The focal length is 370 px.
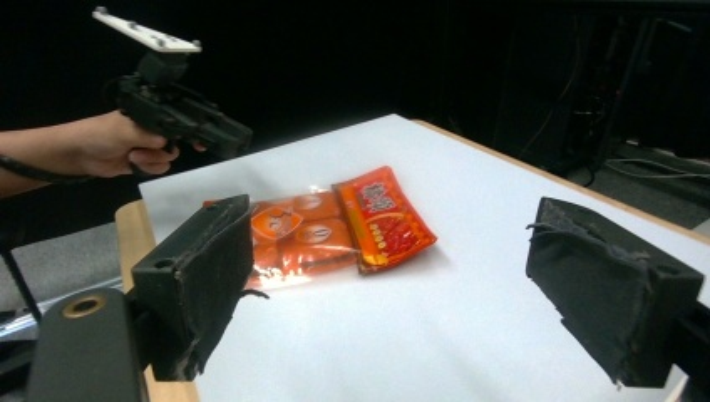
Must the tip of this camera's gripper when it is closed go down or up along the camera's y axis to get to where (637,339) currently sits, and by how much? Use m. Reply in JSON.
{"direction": "down", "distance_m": 0.019}

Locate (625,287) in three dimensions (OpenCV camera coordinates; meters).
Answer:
(0.050, 0.016, 0.067)

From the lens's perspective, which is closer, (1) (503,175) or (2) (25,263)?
(1) (503,175)

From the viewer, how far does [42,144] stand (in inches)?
15.21

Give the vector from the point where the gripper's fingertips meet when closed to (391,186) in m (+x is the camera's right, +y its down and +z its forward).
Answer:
(0.041, -0.025, 0.384)

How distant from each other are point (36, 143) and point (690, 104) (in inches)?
91.36

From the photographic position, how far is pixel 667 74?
169.3cm

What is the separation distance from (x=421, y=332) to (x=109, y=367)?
294mm

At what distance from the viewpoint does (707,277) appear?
0.347 metres

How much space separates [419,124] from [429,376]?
1.719 feet

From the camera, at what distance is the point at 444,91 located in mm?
1599

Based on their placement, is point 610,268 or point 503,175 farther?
point 503,175

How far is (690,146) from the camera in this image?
68.17 inches

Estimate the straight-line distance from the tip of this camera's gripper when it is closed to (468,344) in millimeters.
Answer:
235

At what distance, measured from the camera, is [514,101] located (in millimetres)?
1511

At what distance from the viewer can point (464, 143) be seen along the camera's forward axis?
0.630 meters

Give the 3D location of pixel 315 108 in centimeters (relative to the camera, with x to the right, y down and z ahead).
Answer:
(-14.8, -35.5, 139.9)

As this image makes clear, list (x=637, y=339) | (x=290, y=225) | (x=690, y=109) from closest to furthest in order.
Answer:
(x=637, y=339) → (x=290, y=225) → (x=690, y=109)

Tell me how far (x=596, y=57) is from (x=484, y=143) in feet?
2.395

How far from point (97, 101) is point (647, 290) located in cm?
129.5

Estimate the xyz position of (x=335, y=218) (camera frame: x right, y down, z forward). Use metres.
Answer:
(-0.022, 0.021, 0.430)

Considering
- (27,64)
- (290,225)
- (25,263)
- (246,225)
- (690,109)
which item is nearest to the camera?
(246,225)

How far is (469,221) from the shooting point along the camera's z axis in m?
0.443

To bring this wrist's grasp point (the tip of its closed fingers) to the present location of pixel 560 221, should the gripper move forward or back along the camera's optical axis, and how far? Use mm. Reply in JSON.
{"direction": "back", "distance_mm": 28}

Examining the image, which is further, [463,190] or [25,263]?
[25,263]

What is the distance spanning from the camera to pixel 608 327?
2.80 inches

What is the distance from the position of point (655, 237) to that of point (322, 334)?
378mm
